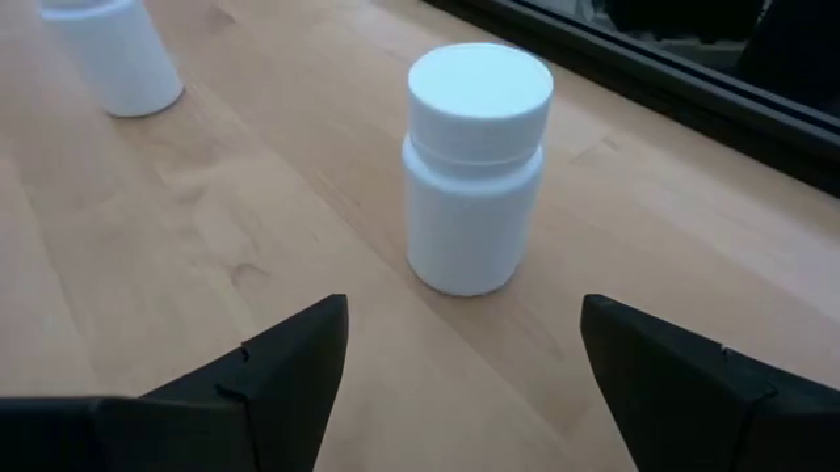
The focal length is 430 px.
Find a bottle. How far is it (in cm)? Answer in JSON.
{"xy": [479, 83], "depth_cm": 10.3}
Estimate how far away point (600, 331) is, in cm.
9.6
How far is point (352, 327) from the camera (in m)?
0.140
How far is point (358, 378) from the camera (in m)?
0.129
